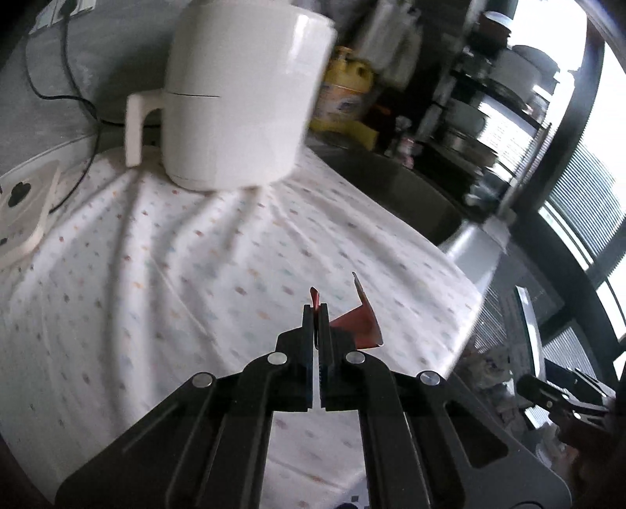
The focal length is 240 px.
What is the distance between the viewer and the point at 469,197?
0.449 meters

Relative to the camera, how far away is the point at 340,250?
0.948 ft

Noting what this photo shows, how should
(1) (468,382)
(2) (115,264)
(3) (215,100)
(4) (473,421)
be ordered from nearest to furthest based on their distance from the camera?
(4) (473,421) → (2) (115,264) → (3) (215,100) → (1) (468,382)

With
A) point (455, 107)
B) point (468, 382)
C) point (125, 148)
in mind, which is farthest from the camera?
point (468, 382)

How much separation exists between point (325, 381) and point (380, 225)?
296mm

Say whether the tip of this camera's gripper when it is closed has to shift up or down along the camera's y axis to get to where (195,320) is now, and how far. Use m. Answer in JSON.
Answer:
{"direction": "down", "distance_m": 0.024}

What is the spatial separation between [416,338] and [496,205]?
0.481 metres

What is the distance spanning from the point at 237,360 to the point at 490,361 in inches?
39.26

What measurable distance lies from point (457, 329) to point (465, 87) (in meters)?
0.797

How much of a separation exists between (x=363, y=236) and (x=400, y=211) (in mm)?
381

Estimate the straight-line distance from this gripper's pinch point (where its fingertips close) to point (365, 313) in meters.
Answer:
0.030

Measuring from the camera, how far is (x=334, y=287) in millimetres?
248

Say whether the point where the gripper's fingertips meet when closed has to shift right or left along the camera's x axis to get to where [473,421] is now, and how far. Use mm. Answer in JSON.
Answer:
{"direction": "right", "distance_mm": 47}

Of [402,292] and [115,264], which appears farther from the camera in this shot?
[402,292]

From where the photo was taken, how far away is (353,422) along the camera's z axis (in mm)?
155

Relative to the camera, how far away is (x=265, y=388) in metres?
0.063

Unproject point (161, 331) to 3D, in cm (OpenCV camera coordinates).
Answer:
(-12.5, 6.7, 16.3)

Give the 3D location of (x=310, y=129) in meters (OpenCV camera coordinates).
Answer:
(-0.005, -0.316, 0.570)

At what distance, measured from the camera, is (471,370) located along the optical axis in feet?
2.482

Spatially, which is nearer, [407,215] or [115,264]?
[115,264]

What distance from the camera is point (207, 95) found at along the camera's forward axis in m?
0.199

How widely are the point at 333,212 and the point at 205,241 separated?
178 mm

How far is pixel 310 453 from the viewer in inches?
5.16

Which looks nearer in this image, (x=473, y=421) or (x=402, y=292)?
(x=473, y=421)

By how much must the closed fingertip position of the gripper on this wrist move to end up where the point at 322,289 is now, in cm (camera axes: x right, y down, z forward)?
(1.1, 0.4, 11.2)

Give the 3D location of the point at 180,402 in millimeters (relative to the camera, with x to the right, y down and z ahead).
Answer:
(-40, 46, 54)

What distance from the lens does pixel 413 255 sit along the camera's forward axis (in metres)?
0.313
